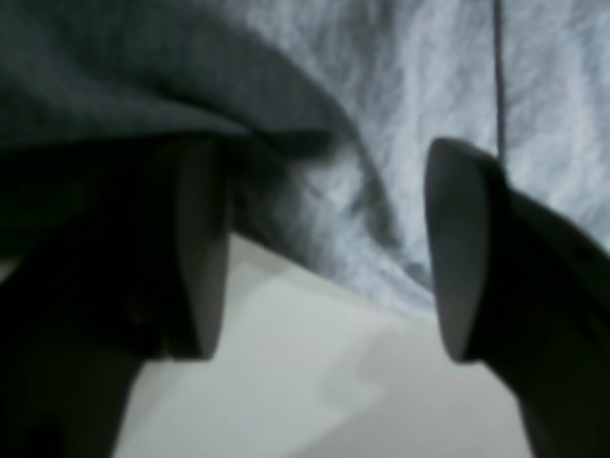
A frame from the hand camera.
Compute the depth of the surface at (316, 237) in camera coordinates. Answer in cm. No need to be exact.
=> 13 cm
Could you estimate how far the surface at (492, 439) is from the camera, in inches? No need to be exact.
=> 9 in
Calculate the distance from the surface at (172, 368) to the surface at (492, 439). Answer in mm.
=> 161 mm
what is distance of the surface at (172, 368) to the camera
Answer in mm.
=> 133 mm
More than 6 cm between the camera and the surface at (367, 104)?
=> yes
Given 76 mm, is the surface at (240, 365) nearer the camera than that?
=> no
